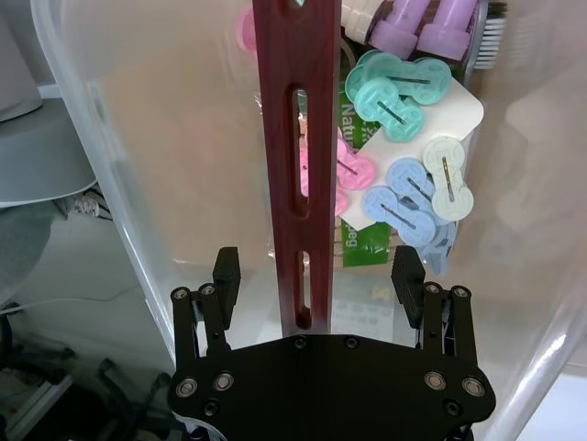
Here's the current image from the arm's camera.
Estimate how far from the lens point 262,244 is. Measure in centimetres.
About 36.9 cm
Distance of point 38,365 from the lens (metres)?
About 2.053 m
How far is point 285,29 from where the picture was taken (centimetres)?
About 7.7 cm
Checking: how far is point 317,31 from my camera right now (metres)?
About 0.076 m
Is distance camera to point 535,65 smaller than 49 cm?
Yes
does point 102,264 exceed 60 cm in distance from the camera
Yes
